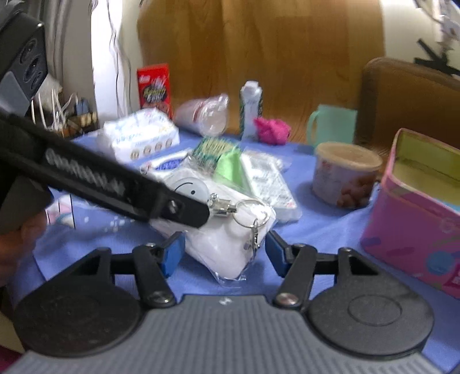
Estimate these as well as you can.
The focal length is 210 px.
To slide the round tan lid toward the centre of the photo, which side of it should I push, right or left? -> right
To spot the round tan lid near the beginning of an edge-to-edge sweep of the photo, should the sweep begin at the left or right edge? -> right
